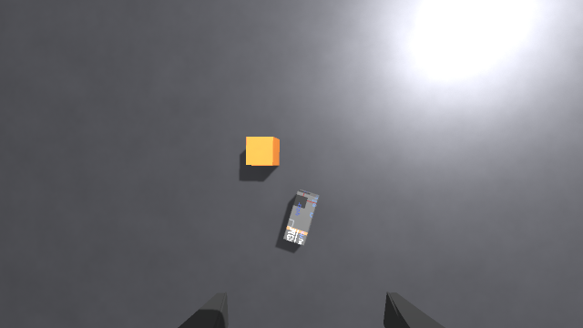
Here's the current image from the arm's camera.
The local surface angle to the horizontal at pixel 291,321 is 0 deg.
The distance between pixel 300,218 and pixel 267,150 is 0.09 m.
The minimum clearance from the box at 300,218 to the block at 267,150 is 0.04 m.
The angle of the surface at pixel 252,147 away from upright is 90 deg.
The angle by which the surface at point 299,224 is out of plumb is 90 deg.
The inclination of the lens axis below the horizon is 82 deg.
